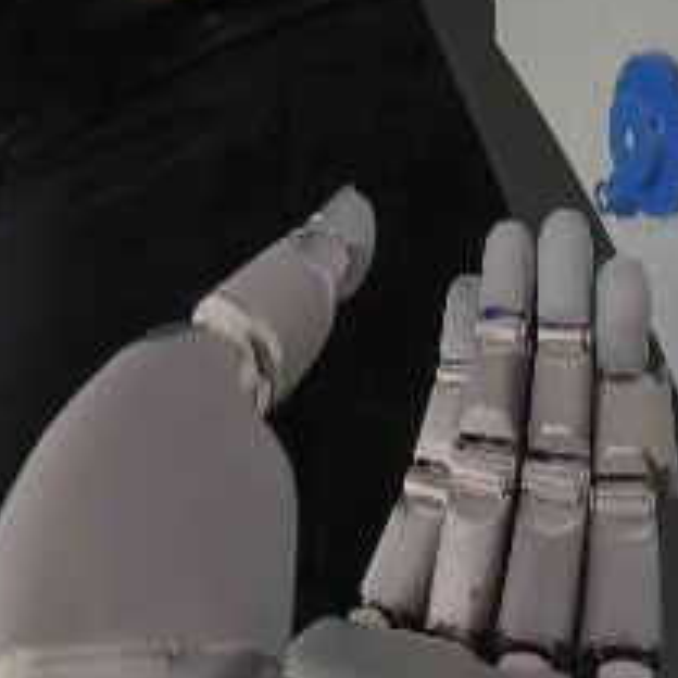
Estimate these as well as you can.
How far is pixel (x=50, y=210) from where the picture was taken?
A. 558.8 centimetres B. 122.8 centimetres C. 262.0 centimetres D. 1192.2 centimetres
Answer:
B.
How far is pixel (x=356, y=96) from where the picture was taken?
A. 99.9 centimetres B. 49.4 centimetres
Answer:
A.
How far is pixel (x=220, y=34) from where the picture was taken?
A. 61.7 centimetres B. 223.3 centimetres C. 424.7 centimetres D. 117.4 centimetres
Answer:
D.
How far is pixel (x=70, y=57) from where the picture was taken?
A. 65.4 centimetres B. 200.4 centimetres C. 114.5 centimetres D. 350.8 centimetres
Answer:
C.
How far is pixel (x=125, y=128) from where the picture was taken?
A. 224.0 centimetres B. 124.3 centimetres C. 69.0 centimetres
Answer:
B.
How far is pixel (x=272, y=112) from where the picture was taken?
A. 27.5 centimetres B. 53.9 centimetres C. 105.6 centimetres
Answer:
C.
